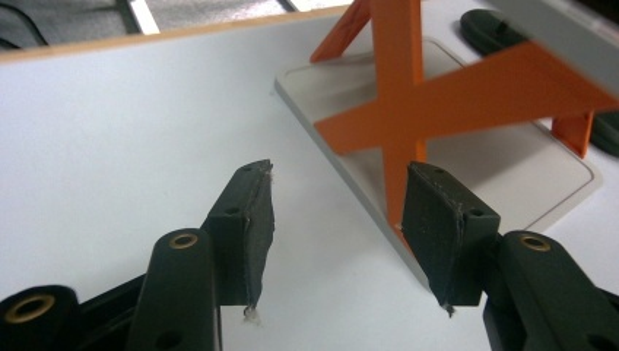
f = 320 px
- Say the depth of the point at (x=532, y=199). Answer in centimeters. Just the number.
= 27.8
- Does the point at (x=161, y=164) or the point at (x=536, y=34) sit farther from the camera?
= point at (x=161, y=164)
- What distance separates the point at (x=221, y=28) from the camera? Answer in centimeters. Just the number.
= 37.7
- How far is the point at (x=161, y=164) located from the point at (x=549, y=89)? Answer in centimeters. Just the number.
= 24.7
